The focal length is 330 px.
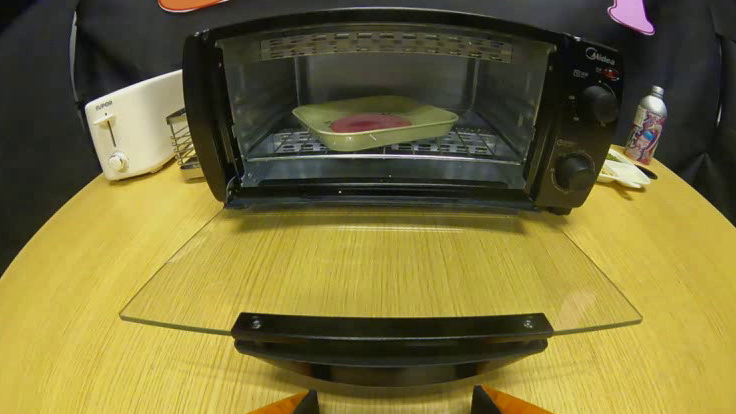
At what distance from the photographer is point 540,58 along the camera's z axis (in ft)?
0.585

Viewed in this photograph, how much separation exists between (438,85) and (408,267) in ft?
1.012

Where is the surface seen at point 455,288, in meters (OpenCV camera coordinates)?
(0.054, 0.057, 0.187)

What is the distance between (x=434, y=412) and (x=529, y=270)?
5.10 inches

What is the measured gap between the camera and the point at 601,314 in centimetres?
15.8

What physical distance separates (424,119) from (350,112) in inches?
3.09

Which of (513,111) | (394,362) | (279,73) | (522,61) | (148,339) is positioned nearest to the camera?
(394,362)

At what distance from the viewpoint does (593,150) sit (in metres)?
0.196

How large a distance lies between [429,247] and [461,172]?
2.93 inches

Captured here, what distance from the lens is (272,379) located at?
0.454 feet

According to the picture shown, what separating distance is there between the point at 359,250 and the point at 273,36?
19.0cm

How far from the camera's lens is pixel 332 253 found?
0.725 feet

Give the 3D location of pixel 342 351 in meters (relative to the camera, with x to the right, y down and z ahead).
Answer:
(-0.011, 0.061, 0.109)

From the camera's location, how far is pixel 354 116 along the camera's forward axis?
0.309m

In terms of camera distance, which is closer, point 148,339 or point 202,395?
point 202,395

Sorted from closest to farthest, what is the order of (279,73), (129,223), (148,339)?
(148,339)
(129,223)
(279,73)

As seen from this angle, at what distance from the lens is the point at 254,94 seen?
27.0cm

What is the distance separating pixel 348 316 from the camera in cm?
17.2

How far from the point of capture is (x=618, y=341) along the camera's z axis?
137 millimetres

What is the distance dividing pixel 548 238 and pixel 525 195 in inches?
1.75

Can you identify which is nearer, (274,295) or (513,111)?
(274,295)

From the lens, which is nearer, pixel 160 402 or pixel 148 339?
pixel 160 402

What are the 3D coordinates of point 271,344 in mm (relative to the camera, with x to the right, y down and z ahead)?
(-40, 60, 113)
